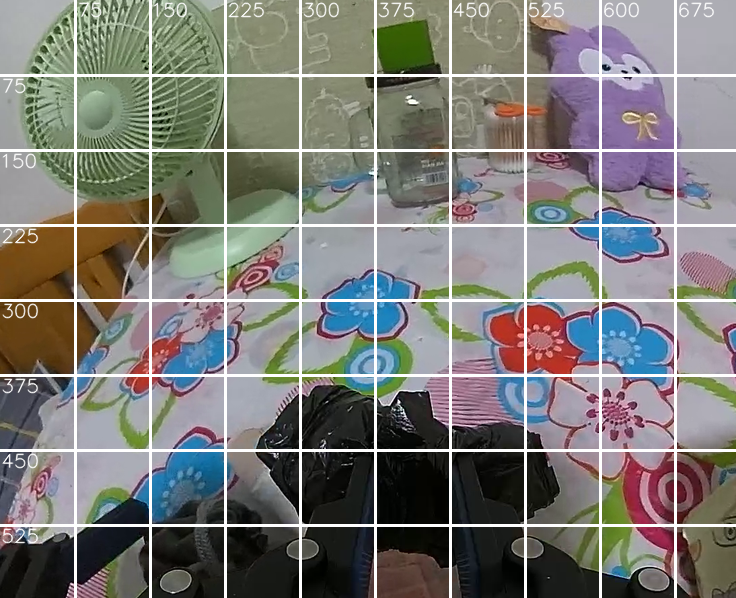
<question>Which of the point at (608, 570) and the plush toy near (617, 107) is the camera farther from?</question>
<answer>plush toy near (617, 107)</answer>
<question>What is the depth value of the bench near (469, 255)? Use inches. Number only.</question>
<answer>12.6</answer>
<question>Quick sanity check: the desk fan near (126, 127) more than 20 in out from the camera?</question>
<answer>no</answer>
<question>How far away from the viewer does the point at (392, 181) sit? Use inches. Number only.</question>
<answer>15.9</answer>
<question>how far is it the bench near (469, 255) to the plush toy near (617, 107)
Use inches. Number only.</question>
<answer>9.5</answer>
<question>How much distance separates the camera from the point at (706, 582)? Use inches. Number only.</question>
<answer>3.3</answer>
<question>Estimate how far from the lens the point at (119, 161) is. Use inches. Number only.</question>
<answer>12.1</answer>
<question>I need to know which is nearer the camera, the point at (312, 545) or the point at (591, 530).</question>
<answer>point at (312, 545)</answer>
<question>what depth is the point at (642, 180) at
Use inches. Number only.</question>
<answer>14.2</answer>
